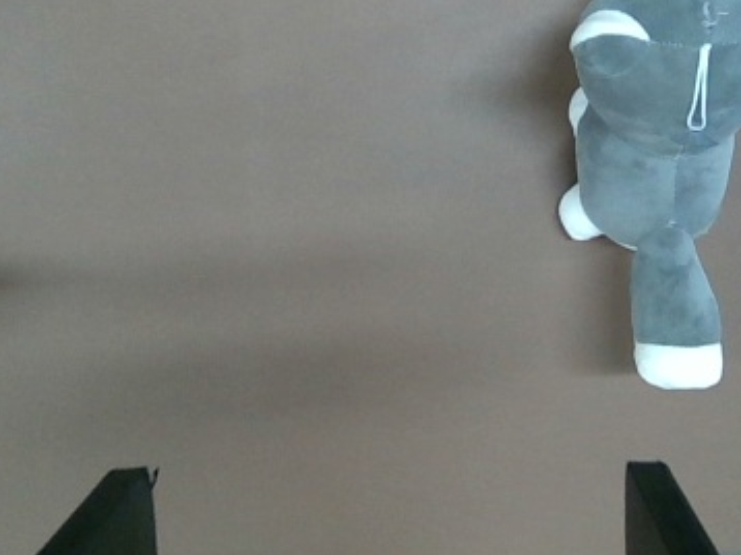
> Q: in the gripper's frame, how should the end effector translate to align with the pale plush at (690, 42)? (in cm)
14.3 right, 10.4 up
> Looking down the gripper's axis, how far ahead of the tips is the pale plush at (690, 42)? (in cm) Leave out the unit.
27.0
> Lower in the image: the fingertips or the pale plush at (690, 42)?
the fingertips
